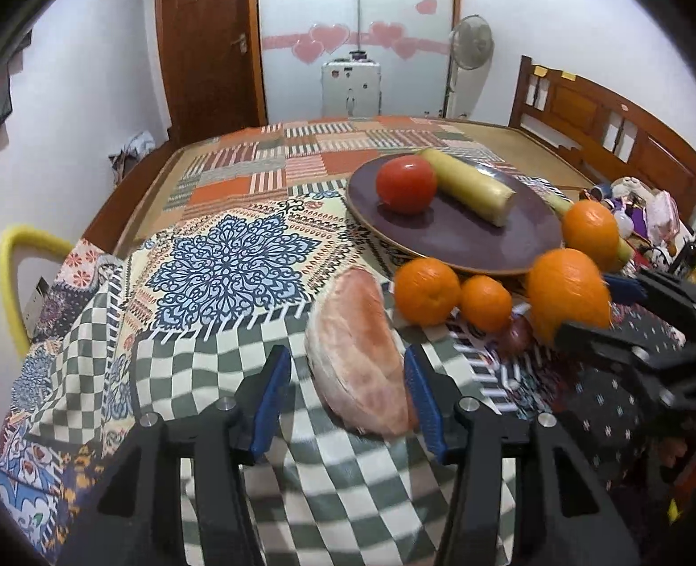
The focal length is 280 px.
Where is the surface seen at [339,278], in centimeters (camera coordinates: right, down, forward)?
(-0.5, -0.3, 15.6)

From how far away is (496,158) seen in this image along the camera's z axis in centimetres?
84.5

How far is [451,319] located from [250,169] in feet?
2.517

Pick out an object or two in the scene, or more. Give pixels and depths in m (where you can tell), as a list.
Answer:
- wooden bench (607, 128)
- peeled pink pomelo segment (359, 351): 0.121 m

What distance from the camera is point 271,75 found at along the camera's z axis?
1.456 metres

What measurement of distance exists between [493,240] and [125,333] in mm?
291

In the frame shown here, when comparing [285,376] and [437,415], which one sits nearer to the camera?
[437,415]

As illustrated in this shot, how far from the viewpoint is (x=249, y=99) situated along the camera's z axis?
1938 mm

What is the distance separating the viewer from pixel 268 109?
1639 millimetres

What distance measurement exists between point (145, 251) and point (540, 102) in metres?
1.821

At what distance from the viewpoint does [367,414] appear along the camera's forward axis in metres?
0.106

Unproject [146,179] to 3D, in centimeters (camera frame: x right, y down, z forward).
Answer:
(-67.3, -34.2, 68.1)

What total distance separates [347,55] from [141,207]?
157.2cm

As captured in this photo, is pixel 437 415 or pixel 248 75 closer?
pixel 437 415

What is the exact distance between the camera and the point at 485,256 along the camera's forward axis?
0.586 feet

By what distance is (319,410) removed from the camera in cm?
12.1

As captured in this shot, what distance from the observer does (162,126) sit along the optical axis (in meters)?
1.821

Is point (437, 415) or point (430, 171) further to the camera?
point (430, 171)
